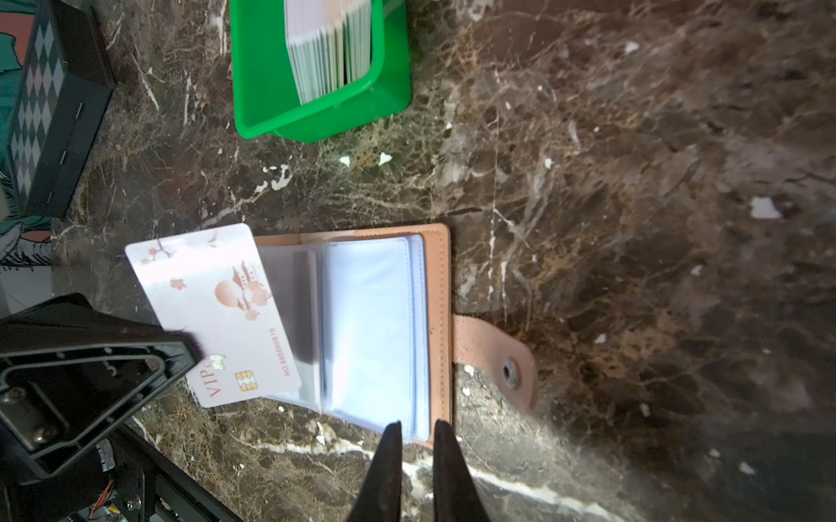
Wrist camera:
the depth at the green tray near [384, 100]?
roughly 5.4 in
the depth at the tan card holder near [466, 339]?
roughly 5.4 in
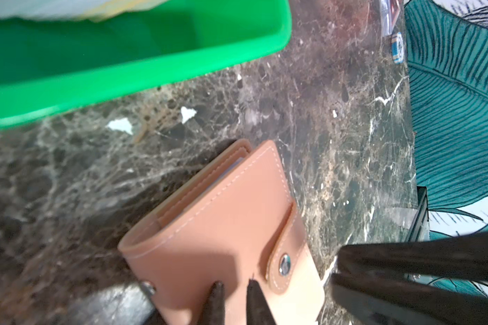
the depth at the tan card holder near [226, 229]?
roughly 3.7 in
